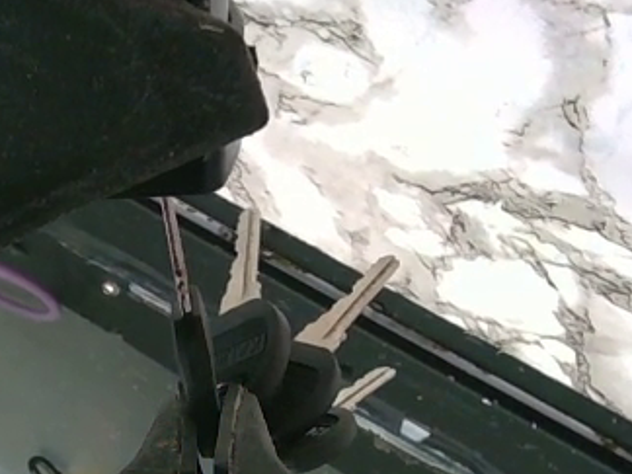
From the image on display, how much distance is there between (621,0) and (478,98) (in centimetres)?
6.0

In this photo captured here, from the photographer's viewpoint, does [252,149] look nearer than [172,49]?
No

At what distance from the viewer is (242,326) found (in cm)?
14.9

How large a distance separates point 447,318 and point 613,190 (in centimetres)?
10.5

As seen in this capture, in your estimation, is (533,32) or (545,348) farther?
(545,348)

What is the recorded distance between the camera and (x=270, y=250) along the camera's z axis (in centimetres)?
40.4

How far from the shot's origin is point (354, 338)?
0.41 metres

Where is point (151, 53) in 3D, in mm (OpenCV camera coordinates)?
(-18, -20, 83)

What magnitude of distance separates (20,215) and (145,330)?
41.8 cm

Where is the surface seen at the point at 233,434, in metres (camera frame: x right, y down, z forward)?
(-0.012, 0.029, 0.110)

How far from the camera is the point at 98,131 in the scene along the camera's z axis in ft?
0.28

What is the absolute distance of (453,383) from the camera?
15.79 inches

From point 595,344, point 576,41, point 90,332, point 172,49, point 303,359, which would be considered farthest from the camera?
point 90,332

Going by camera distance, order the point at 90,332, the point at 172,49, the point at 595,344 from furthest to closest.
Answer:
the point at 90,332 → the point at 595,344 → the point at 172,49

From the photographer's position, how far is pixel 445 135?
322 mm

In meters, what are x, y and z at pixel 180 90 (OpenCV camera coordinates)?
(-0.015, -0.016, 0.086)

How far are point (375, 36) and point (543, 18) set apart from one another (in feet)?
0.21

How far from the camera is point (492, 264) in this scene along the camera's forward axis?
1.137 ft

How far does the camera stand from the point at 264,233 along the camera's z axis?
0.40 m

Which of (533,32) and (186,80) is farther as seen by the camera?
(533,32)

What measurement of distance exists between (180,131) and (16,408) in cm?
64.3

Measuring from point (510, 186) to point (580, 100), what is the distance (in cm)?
4.6

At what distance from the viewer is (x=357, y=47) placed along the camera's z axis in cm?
31.6
